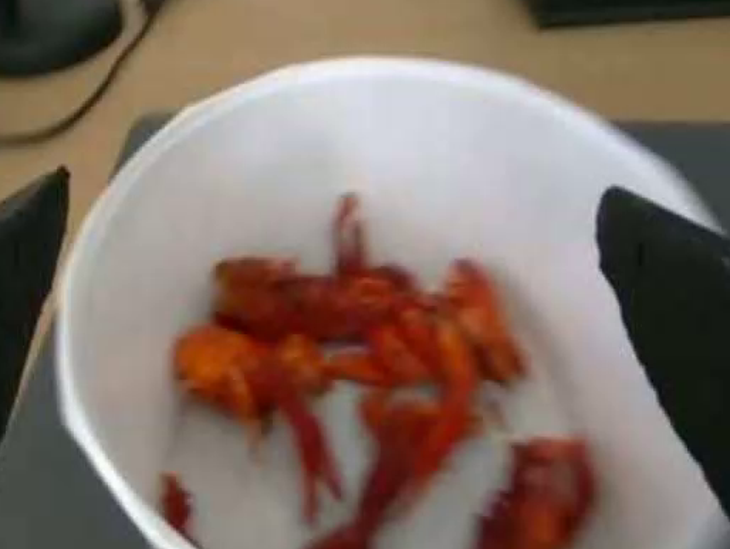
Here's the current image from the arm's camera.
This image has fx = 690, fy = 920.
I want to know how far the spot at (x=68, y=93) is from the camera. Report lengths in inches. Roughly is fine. 20
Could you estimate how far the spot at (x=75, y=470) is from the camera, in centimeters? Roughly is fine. 30
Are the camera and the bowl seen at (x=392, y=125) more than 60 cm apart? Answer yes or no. No.
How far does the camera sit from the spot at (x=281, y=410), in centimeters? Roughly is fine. 30
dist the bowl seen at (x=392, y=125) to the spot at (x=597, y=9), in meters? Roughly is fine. 0.31
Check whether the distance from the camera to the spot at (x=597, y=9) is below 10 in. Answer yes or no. No.
